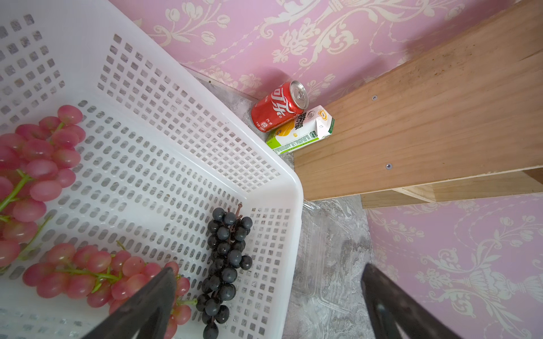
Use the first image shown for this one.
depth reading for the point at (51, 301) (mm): 178
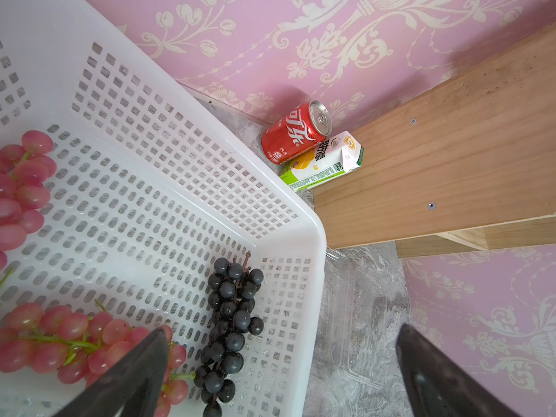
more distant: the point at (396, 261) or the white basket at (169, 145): point at (396, 261)
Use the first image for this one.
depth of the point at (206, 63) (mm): 355
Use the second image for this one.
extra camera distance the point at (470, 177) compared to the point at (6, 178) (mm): 120
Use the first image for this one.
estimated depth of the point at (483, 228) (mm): 564
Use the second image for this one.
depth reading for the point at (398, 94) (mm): 417
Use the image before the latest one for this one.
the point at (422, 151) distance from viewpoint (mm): 296
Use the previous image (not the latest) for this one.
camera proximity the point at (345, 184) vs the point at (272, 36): point at (272, 36)
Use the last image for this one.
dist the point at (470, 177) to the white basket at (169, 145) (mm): 365
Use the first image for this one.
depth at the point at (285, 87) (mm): 349
